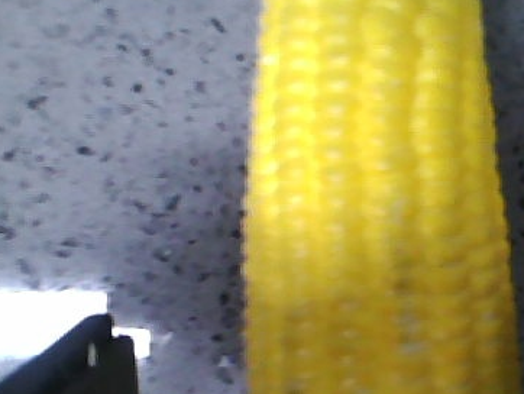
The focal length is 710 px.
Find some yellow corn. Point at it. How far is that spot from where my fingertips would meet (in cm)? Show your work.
Where the fingertips would meet: at (352, 359), depth ~ 11.7 cm
Yellow corn: at (385, 391), depth ~ 10.8 cm
Forward = object depth - fingertip depth = 10.8 - 11.7 = -0.9 cm
Right of the fingertips ~ 0.5 cm
Down from the fingertips ~ 0.3 cm
Distance = sqrt(forward**2 + right**2 + down**2) = sqrt((-0.9)**2 + 0.5**2 + 0.3**2) = 1.1 cm
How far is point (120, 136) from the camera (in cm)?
15.4
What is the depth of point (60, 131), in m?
0.153
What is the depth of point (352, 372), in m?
0.109
